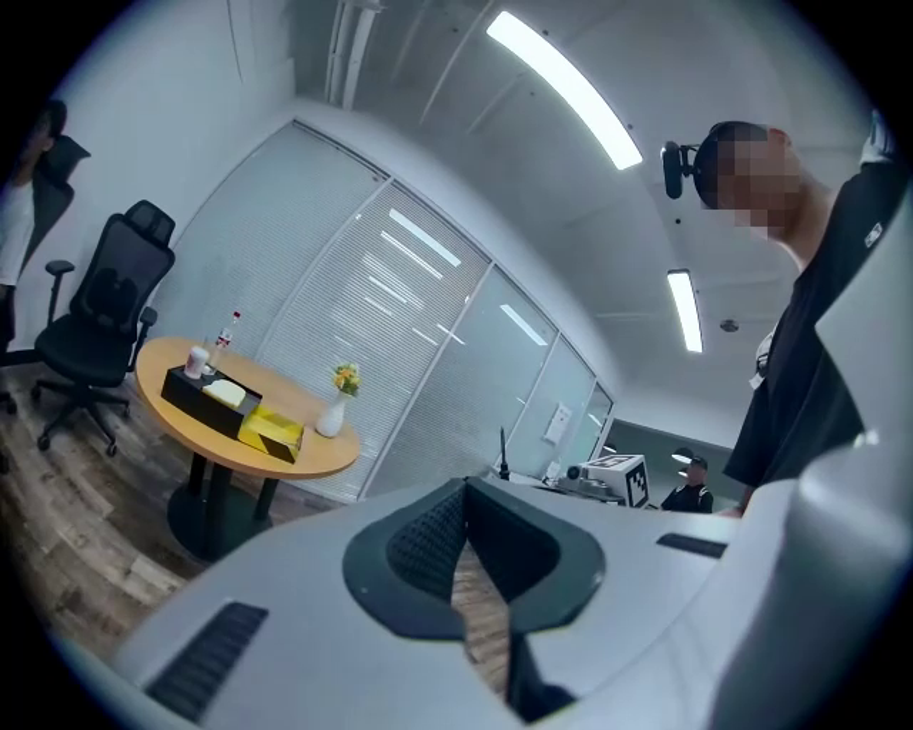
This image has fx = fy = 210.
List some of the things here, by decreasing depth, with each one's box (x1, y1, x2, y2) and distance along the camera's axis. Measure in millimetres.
1. white vase: [315, 391, 352, 438], 785 mm
2. yellow box: [237, 405, 304, 463], 532 mm

